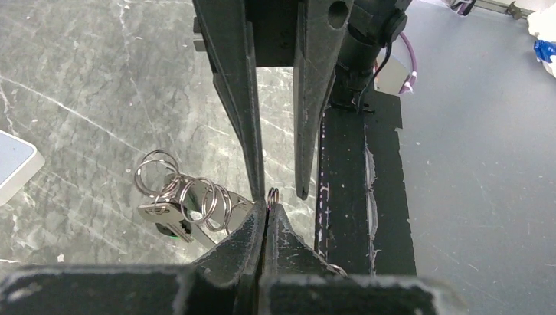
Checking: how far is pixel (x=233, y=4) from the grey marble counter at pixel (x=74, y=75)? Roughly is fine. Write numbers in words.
Forty-one centimetres.
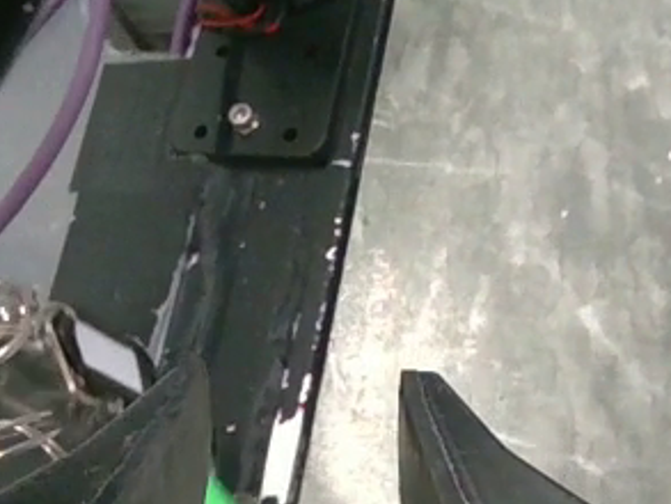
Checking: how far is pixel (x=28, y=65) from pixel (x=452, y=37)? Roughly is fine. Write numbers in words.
Twenty centimetres.
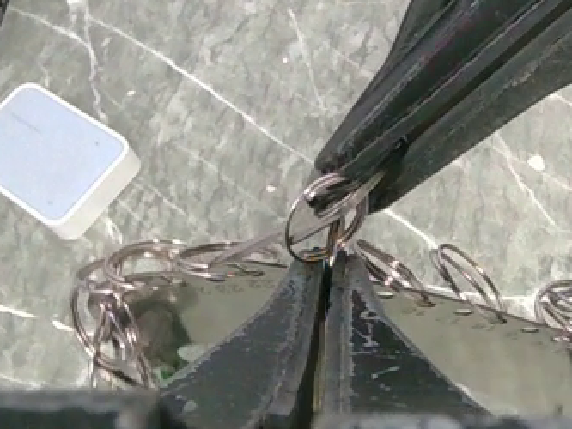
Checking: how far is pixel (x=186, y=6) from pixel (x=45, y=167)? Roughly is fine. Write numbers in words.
Sixteen centimetres.
